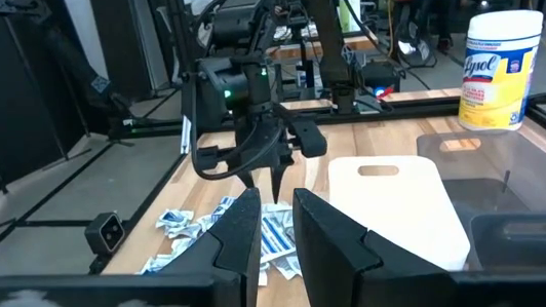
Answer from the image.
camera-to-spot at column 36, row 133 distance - 259 centimetres.
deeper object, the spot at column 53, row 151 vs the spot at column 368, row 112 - The spot at column 53, row 151.
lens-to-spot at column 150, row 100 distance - 363 centimetres.
